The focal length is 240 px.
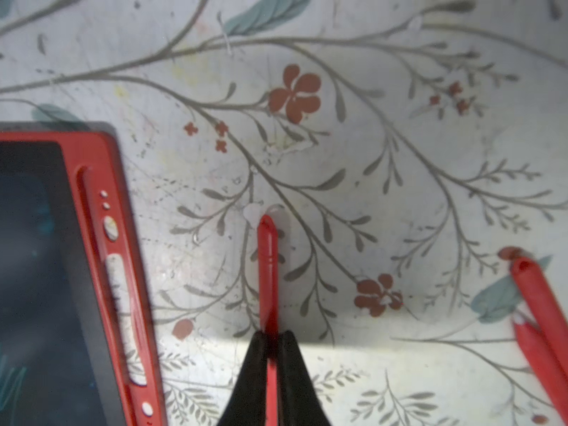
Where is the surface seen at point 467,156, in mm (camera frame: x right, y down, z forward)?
(60, -17, 80)

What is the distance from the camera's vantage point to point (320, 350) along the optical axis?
0.10 m

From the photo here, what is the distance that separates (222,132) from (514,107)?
0.09 metres

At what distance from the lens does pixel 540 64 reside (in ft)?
0.24

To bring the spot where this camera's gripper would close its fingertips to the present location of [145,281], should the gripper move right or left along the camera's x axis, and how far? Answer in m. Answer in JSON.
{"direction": "left", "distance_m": 0.051}

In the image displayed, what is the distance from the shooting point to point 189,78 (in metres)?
0.07

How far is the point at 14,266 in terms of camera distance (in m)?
0.08

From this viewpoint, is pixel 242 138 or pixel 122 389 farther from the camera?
pixel 122 389

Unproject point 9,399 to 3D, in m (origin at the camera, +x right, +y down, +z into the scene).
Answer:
(-0.120, 0.076, 0.101)

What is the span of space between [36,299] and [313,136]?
0.12 metres

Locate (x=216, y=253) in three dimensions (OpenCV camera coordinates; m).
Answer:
(-0.025, 0.014, 0.088)

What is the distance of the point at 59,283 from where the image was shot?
8.6cm

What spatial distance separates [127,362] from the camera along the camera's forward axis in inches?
3.94

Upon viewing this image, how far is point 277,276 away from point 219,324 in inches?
1.26

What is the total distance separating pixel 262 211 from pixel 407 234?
53 millimetres

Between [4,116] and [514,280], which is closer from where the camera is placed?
[4,116]

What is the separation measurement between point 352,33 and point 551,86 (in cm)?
6.3

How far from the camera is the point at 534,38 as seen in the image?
0.232 ft

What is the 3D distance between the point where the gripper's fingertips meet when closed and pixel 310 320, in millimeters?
16

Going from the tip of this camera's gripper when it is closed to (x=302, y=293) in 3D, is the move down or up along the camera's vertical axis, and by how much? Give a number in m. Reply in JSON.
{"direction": "up", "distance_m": 0.020}

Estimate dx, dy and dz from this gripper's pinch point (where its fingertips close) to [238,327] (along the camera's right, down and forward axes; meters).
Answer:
(-0.016, -0.005, 0.002)

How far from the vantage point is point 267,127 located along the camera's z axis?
0.249 feet

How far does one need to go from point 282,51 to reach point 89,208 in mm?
80

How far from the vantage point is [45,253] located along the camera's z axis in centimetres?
8.2

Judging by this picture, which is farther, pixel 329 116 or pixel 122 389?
pixel 122 389
